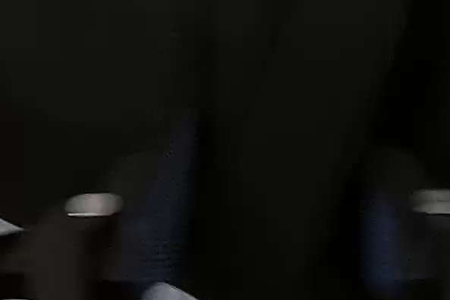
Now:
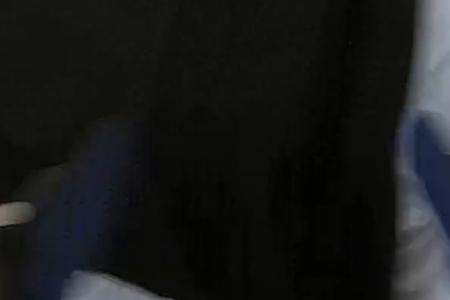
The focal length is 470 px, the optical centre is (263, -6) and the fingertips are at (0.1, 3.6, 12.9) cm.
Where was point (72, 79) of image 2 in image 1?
[103, 26]
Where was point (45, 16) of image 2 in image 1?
out of view
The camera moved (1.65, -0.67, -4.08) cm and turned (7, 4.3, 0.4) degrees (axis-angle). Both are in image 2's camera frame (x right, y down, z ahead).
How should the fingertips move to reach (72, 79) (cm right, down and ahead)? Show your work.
In image 1: (103, 26)
Lens distortion: too large to triangulate
Estimated depth ≈ 20.1 cm
Right of the camera ≈ -8.8 cm
Down from the camera ≈ 3.9 cm
From the fingertips = (right, down, depth) − fingertips = (-8.8, 3.9, 20.1) − (0.1, 3.6, 12.9) = (-8.9, 0.3, 7.2) cm
Between the fingers? no
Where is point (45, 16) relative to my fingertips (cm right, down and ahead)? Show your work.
In image 1: out of view, so can't triangulate
Estimated depth ≈ 22.8 cm
Right of the camera ≈ -11.5 cm
Down from the camera ≈ 1.1 cm
From the fingertips = (right, down, depth) − fingertips = (-11.5, 1.1, 22.8) − (0.1, 3.6, 12.9) = (-11.6, -2.5, 9.9) cm
Between the fingers? no
